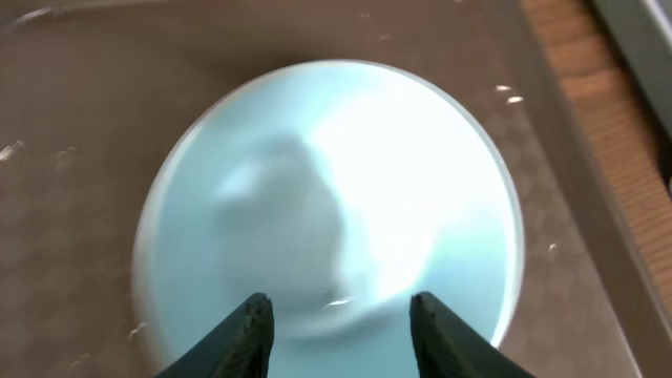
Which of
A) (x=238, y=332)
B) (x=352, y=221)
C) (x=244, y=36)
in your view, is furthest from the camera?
(x=244, y=36)

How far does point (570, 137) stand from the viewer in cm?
19.6

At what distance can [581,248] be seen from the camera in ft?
0.582

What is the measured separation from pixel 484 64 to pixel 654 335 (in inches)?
6.42

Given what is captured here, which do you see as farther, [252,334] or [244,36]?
[244,36]

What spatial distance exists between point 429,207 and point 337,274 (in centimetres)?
5.2

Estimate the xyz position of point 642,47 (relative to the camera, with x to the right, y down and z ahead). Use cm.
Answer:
(18.4, -8.6, 20.5)

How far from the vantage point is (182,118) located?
0.168 meters

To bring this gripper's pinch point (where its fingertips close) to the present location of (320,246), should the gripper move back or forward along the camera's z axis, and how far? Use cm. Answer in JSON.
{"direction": "forward", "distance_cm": 6.1}

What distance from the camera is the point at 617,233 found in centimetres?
17.5

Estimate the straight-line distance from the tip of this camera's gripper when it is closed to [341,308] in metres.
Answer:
0.058

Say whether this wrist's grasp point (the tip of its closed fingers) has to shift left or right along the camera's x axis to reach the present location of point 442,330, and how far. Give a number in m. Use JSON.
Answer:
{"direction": "right", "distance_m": 0.022}

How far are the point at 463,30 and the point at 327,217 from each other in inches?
5.74

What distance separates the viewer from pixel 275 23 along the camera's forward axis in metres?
0.191

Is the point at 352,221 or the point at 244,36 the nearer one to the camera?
the point at 352,221

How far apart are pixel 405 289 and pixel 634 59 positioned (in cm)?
20.8

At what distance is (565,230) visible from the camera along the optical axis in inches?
7.05

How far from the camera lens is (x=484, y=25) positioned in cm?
21.1

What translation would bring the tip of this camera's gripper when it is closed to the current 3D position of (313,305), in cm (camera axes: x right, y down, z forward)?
(-1.0, 1.7, 5.4)

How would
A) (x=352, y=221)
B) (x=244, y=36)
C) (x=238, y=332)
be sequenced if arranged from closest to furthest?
1. (x=238, y=332)
2. (x=352, y=221)
3. (x=244, y=36)

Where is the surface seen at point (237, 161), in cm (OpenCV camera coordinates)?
(-4.4, -1.3, 14.8)

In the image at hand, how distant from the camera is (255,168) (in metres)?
0.153

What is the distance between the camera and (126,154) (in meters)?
0.160

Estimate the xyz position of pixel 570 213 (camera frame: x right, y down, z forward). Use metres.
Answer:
(0.125, 0.013, 0.182)

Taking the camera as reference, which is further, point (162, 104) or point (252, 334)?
point (162, 104)
